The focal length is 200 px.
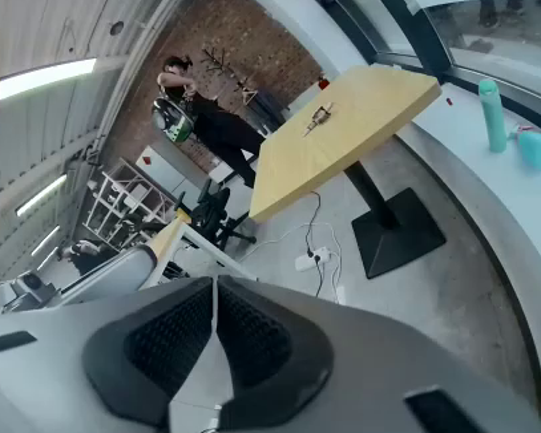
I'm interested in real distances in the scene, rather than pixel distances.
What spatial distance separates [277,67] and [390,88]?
8.660ft

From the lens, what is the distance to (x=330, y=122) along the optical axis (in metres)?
0.64

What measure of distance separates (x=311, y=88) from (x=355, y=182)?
8.178 feet

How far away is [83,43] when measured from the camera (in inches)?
44.10

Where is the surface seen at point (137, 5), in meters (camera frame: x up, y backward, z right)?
(2.800, -1.361, -1.611)

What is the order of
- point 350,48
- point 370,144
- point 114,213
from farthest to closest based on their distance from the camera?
point 114,213
point 350,48
point 370,144

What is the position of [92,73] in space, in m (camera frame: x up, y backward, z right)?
(1.924, -1.594, -2.380)

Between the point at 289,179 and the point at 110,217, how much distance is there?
516.0cm

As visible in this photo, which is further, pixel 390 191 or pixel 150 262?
pixel 390 191

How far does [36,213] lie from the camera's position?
252.6cm

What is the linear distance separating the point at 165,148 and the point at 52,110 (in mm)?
1938

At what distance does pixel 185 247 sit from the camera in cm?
298.4

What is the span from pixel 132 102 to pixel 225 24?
7.124 ft

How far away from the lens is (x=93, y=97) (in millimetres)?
2150

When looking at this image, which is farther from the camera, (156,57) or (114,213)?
(114,213)

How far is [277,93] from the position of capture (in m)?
2.70

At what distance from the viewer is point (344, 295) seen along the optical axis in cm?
104.8

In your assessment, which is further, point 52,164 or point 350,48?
point 52,164

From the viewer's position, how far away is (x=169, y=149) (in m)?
3.08

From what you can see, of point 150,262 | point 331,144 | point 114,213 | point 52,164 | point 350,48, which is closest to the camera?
point 150,262

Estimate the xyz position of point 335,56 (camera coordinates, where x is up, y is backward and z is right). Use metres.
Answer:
(1.347, -1.454, 0.659)

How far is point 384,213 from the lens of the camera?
966 millimetres

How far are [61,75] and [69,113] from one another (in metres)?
1.43
